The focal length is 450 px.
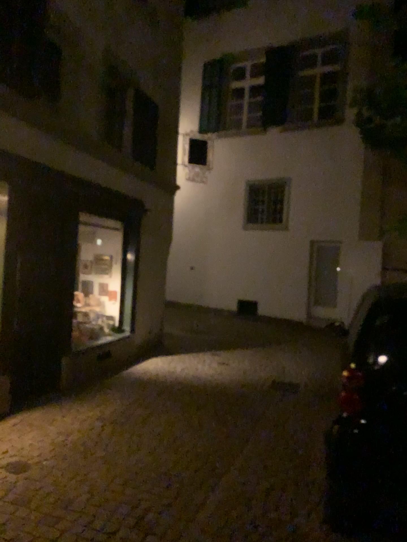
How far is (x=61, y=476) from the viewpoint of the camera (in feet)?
10.4

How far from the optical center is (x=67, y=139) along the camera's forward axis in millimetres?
4797

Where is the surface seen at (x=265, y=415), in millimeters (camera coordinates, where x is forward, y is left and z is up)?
(4816, -673, -1621)

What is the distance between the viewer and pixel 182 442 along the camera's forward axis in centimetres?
396

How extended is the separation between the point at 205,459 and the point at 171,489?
564 millimetres

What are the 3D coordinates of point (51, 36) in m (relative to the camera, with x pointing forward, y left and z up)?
(4.36, 1.48, 2.24)

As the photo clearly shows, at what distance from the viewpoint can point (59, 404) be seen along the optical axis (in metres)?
4.57

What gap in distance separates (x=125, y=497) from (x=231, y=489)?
768mm

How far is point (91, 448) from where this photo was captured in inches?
143

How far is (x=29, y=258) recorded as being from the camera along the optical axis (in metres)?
4.50

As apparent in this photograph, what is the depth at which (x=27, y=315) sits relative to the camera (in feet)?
14.8

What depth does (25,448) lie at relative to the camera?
3529 mm

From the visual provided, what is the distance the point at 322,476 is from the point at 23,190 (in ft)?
12.0

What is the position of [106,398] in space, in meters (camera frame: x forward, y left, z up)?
(4.91, 1.06, -1.46)

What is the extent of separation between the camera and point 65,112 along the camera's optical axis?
15.5 feet
